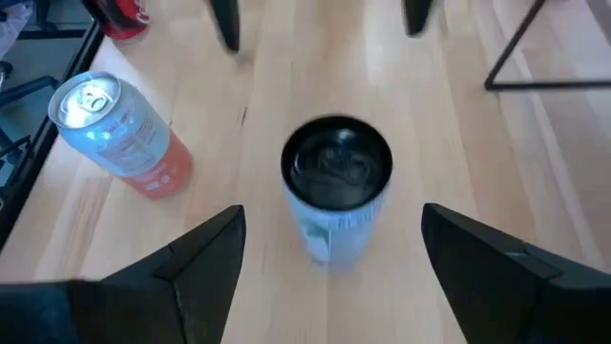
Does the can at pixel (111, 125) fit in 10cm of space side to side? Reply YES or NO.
YES

